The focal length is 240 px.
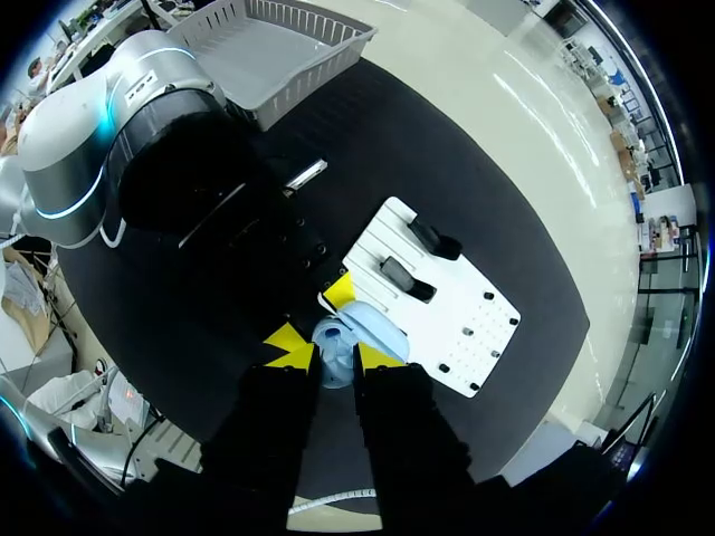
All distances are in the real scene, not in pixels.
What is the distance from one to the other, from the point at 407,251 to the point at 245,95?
259 millimetres

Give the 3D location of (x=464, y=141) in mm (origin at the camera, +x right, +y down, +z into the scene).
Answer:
(186, -186, 298)

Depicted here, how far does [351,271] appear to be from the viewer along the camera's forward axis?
0.876 ft

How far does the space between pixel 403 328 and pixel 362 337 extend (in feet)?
0.555

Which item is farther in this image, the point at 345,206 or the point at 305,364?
the point at 345,206

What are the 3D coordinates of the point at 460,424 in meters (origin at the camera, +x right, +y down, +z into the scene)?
(0.192, 0.271, 0.285)

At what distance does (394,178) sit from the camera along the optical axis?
0.280 meters

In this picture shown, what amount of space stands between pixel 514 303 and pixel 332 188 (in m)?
0.324

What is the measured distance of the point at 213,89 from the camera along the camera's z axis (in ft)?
0.390

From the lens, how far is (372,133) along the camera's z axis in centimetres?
27.9

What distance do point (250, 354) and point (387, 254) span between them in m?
0.202

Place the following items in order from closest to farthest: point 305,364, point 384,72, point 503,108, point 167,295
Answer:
point 305,364
point 167,295
point 384,72
point 503,108

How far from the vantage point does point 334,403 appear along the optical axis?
0.859ft

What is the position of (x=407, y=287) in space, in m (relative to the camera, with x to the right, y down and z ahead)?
(0.070, 0.030, 0.257)

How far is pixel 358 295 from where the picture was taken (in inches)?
10.54

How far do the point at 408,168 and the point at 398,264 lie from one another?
5.17 inches

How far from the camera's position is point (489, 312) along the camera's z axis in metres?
0.291

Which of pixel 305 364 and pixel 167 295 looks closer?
pixel 305 364

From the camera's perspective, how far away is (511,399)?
30.0 cm

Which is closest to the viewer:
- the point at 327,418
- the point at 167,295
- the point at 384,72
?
the point at 167,295

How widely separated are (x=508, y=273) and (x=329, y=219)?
0.280 metres

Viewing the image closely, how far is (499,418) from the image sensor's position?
297mm

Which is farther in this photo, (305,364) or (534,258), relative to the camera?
(534,258)
